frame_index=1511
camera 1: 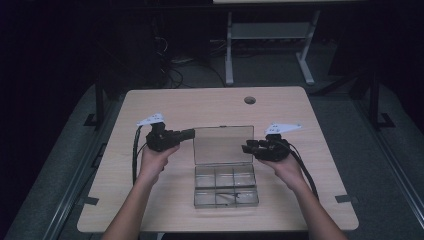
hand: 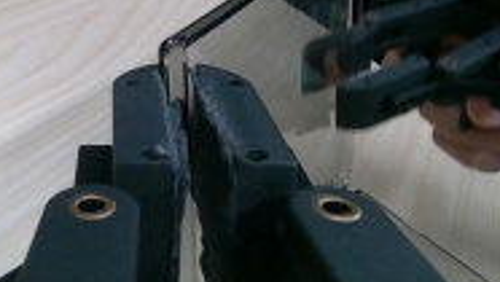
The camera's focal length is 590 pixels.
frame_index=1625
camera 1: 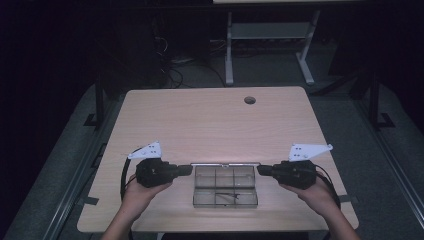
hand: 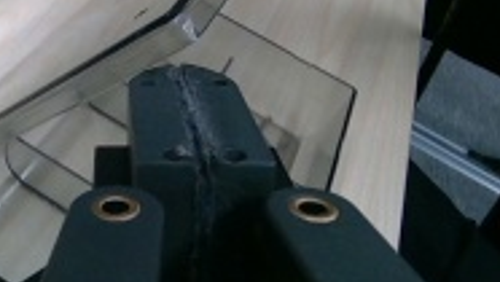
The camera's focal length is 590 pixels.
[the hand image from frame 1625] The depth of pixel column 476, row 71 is 185.2 cm.
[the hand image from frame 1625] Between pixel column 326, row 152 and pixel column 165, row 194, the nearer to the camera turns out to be pixel column 165, row 194.
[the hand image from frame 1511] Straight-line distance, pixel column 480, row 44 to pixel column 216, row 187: 21.2 cm.
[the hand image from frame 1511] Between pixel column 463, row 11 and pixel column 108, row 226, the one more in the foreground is pixel column 108, row 226.
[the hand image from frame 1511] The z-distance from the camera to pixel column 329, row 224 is 7.3 cm.
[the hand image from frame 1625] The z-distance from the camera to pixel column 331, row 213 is 7.7 cm.
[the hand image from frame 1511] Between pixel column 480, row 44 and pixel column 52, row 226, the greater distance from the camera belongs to pixel column 480, row 44.
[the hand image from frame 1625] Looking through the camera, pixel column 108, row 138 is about 27.1 cm away.
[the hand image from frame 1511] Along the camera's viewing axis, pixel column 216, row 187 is 8.6 cm out.
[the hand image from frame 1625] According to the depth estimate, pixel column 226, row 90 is 10.8 cm from the camera.
